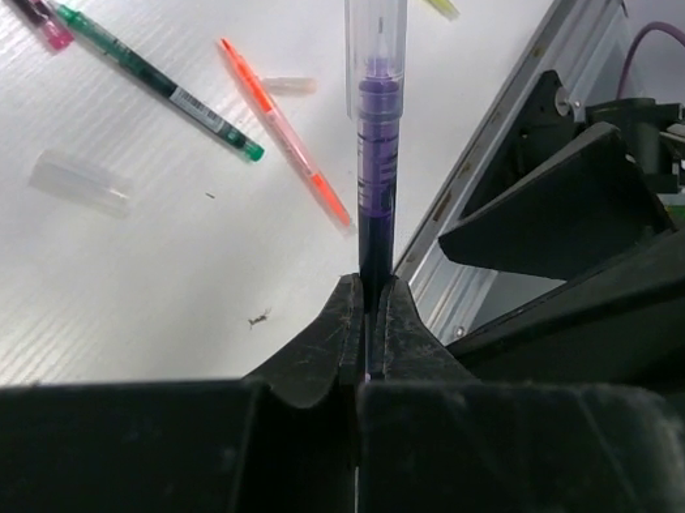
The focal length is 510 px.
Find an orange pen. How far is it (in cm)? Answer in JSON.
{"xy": [282, 131], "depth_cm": 30.2}
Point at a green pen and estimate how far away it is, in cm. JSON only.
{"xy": [76, 21], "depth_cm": 22.7}
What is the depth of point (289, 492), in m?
0.048
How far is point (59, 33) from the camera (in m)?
0.224
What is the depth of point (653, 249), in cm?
9.8
